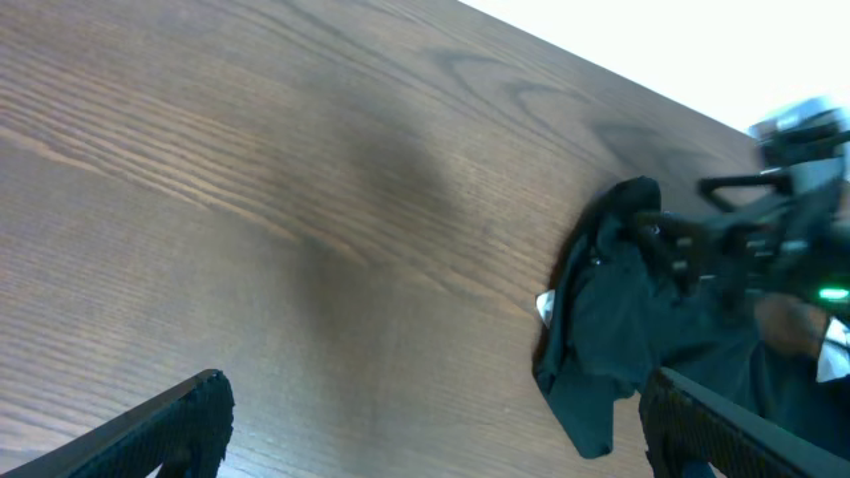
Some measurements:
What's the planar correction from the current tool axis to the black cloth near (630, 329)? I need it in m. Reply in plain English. To center the black cloth near (630, 329) on the tool axis, the gripper moves 0.183 metres to the right and 0.173 metres down.
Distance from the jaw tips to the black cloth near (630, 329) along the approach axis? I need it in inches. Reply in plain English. In the gripper's forward direction, the gap from the tips to the black cloth near (630, 329) measures 9.6 inches.
